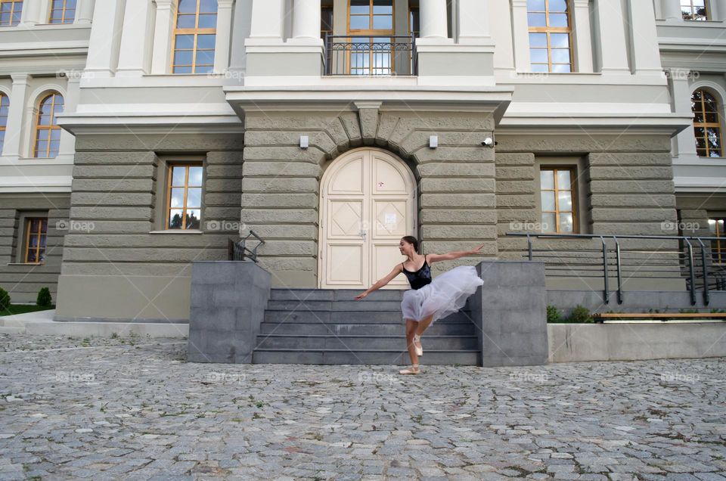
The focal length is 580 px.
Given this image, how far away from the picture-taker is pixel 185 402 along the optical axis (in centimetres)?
591

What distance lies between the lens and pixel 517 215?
14797 millimetres

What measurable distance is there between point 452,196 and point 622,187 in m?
4.86

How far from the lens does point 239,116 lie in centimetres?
1435

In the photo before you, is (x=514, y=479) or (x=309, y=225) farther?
(x=309, y=225)

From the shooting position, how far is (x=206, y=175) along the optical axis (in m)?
15.2

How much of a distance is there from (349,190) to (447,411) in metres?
8.90

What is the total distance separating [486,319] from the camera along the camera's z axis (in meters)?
9.25

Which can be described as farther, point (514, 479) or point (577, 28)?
point (577, 28)

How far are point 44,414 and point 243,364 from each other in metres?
4.06

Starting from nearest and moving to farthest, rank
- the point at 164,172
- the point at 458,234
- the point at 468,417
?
the point at 468,417
the point at 458,234
the point at 164,172

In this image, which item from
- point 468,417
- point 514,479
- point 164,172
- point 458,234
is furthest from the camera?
point 164,172

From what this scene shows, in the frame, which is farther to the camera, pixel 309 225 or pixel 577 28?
pixel 577 28

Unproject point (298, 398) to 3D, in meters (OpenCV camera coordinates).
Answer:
(-0.70, 1.71, 6.21)

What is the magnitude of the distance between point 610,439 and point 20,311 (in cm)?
1814

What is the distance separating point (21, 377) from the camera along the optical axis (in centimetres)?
740

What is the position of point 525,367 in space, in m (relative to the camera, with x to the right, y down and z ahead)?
(2.56, 2.00, 9.07)

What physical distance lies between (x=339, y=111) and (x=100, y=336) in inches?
303

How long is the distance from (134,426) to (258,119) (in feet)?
32.5

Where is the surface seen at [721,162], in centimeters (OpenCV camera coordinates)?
(1174, -254, 1888)

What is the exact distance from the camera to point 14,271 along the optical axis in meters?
21.7

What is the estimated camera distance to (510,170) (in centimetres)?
1501

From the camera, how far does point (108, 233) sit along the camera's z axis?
15008mm
